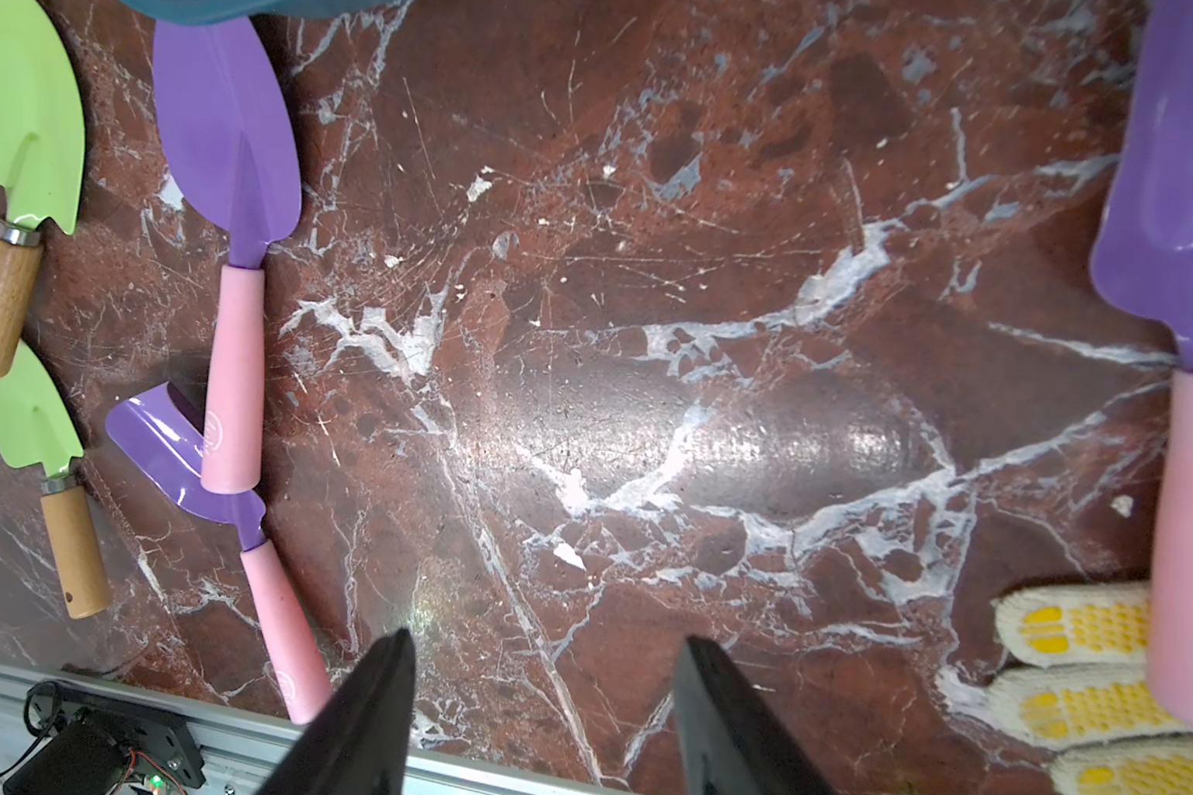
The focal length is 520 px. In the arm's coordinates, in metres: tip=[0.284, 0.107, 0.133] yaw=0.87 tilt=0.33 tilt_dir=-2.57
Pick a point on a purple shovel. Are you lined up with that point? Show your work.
Purple shovel: pixel (219, 99)
Spot straight below the gripper: (646, 378)
Offset right in the image ≈ -0.180 m
Offset up in the image ≈ 0.095 m
Image right, in the arm's axes = (cos(yaw), sin(yaw)) = (cos(0.87), sin(0.87)) = (0.645, 0.764)
Image up, in the arm's axes = (-sin(yaw), cos(yaw)) = (-0.764, 0.645)
Move = offset right · image right + offset up · image up = -0.180 · (0.645, 0.764) + 0.095 · (-0.764, 0.645) = (-0.189, -0.076) m
Target = tip + move = (0.284, 0.107) + (-0.189, -0.076) = (0.095, 0.031) m
Distance to move = √((-0.189)² + (-0.076)²) = 0.204 m
Lined up (within 0.02 m)? 0.204 ≥ 0.02, so no
